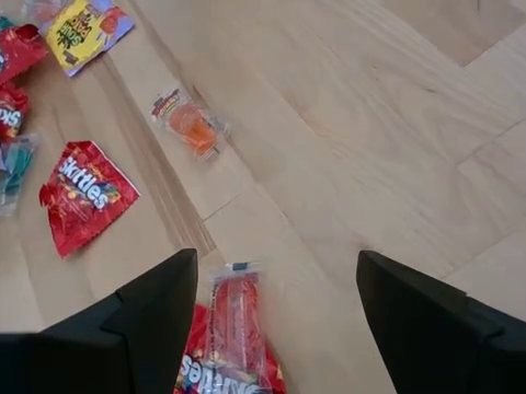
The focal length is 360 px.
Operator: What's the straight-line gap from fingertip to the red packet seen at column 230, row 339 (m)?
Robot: 0.103 m
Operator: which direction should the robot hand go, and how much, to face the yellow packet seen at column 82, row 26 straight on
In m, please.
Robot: Left by 0.165 m, then up by 0.092 m
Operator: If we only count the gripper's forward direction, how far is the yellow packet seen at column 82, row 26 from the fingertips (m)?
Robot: 0.273 m
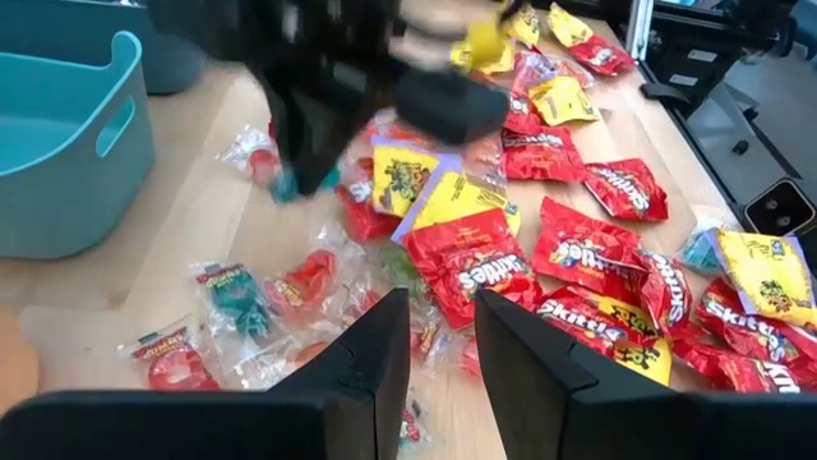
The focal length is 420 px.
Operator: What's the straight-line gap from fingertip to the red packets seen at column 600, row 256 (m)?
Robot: 0.223 m
